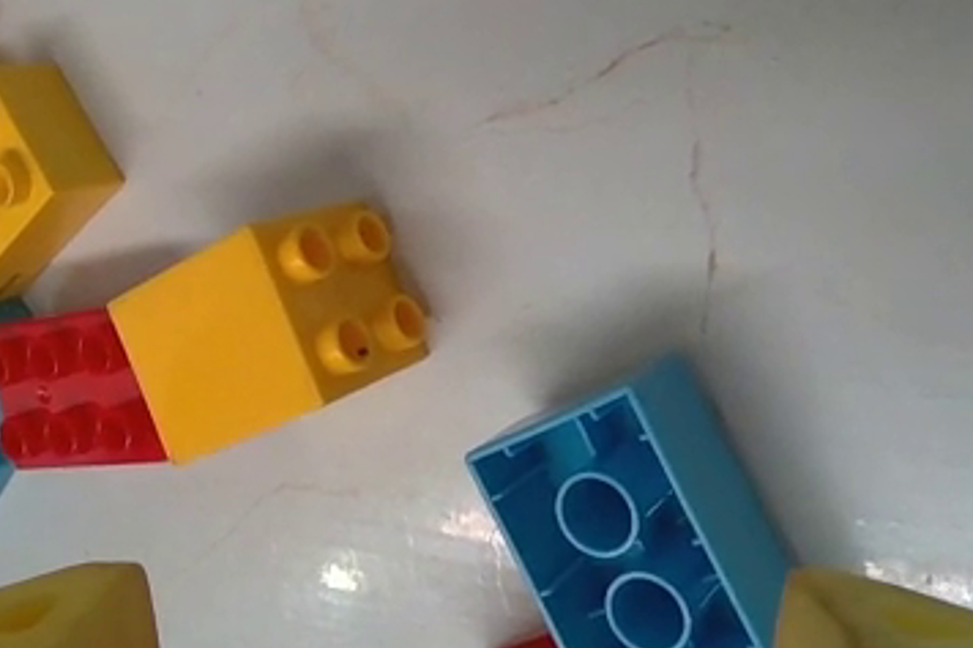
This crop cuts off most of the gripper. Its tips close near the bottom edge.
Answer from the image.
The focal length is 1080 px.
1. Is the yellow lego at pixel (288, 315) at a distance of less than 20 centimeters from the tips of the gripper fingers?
yes
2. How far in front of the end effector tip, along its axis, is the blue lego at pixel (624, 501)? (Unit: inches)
approximately 2.3 inches
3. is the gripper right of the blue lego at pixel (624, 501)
no
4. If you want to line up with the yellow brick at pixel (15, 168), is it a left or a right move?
left
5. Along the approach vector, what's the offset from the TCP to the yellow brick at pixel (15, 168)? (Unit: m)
approximately 0.128 meters
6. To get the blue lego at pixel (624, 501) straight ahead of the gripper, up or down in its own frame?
down
